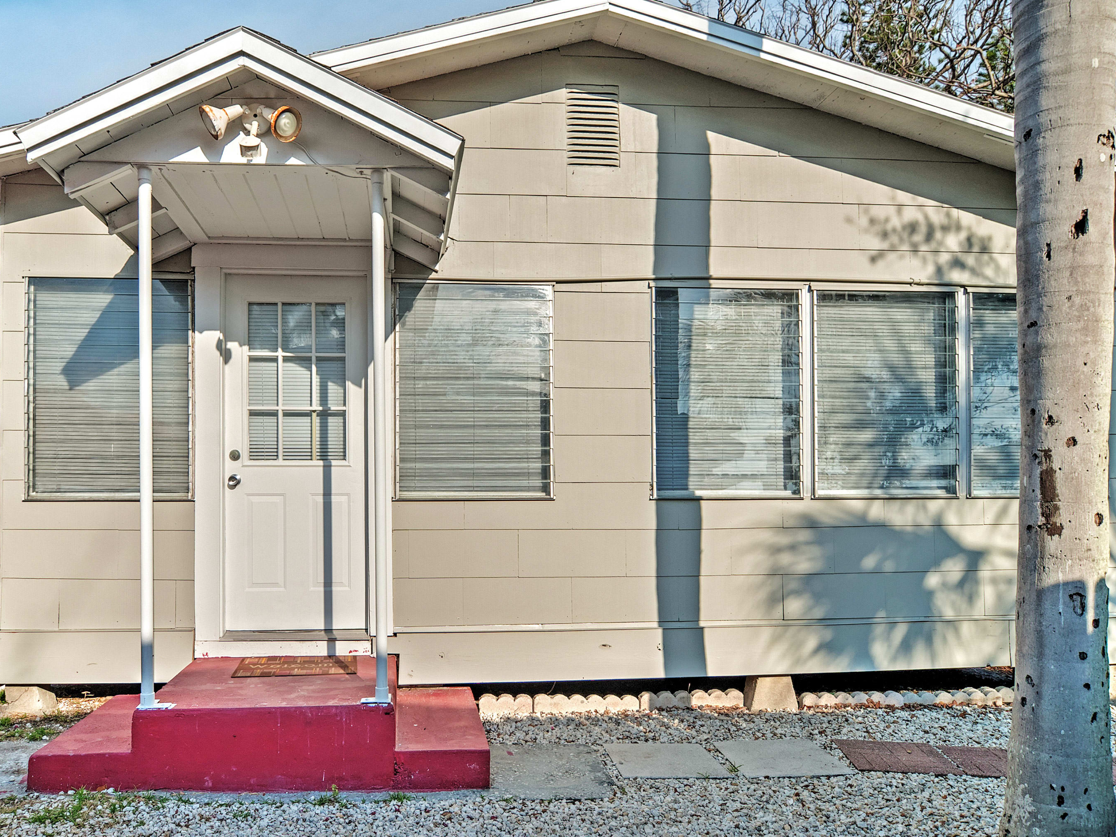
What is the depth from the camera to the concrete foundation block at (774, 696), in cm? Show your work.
Edge pixels: (743, 694), (795, 694)
Real span across the line of sight ≈ 28.4 cm
Span in pixels = 795 - 743 = 52 px
Focal length ≈ 1010 px
Depth = focal length · real span / span in pixels = 1010 · 28.4 / 52 = 551.6 cm
